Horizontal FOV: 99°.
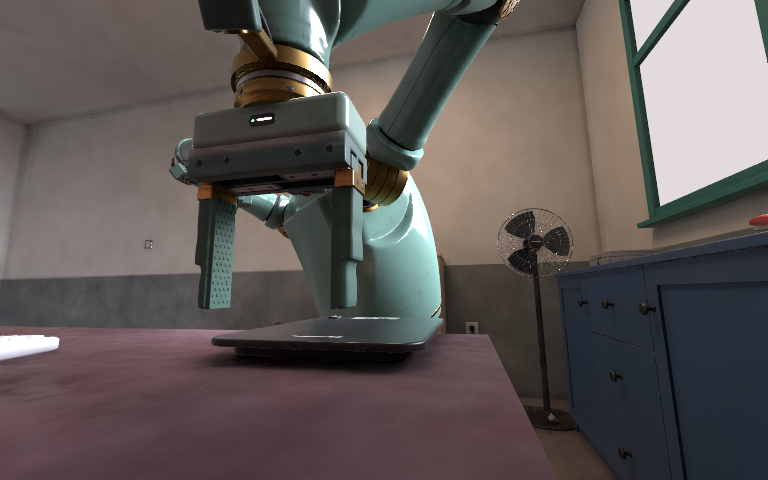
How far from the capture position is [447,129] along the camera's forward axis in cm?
262.5

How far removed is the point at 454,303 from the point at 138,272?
2.963 m

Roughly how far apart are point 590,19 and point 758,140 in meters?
1.720

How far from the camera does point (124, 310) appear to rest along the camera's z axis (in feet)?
10.273

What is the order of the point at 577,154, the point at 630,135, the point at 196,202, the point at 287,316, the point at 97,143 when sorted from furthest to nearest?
the point at 97,143 > the point at 196,202 > the point at 287,316 > the point at 577,154 > the point at 630,135

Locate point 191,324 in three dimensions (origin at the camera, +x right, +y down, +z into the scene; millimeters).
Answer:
(-1708, 750, 2929)

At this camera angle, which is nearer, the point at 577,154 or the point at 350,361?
the point at 350,361

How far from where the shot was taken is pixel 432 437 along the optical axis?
116 millimetres

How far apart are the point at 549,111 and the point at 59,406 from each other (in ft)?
9.435

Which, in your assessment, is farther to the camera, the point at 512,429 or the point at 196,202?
the point at 196,202

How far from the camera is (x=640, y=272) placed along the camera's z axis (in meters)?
0.943

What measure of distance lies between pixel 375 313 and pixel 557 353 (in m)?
2.031

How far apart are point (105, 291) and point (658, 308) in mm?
4179

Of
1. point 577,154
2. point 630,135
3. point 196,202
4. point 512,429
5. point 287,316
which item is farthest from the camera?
point 196,202

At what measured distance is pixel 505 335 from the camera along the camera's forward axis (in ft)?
7.547

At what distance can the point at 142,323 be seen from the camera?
3059 millimetres

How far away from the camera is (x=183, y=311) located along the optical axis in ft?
9.744

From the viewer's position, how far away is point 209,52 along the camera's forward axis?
2.749 meters

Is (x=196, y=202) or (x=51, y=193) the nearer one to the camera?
(x=196, y=202)

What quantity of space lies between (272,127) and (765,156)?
4.781 feet

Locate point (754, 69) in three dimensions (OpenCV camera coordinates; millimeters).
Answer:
(1136, -523, 1013)

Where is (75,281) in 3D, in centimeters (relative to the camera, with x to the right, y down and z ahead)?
(-311.5, 41.9, 333.5)

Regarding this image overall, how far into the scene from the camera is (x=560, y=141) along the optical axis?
7.888 ft
